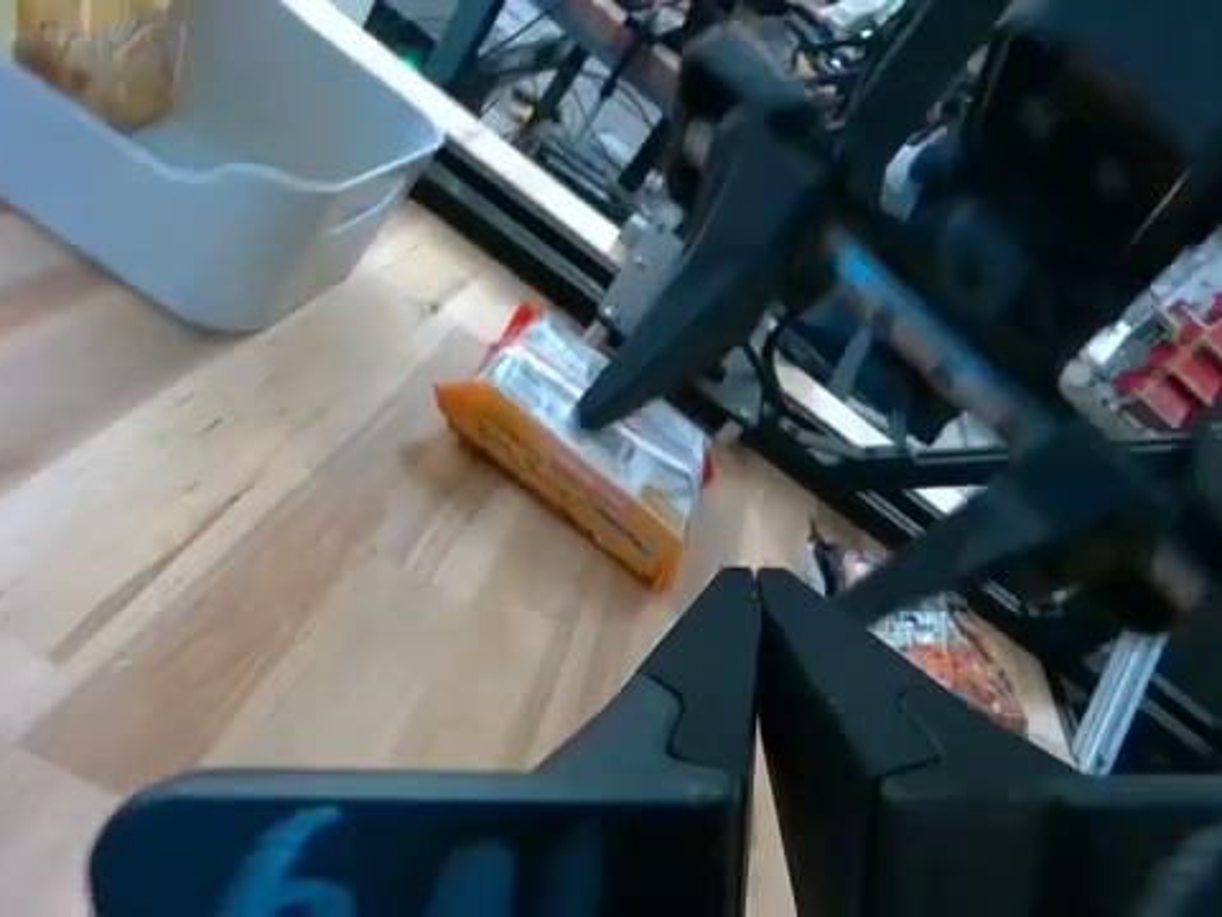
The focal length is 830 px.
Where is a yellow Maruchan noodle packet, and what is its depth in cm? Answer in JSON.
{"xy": [617, 475], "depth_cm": 38.0}
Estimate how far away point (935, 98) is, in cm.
19.7
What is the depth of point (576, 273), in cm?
54.0
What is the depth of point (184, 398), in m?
0.300
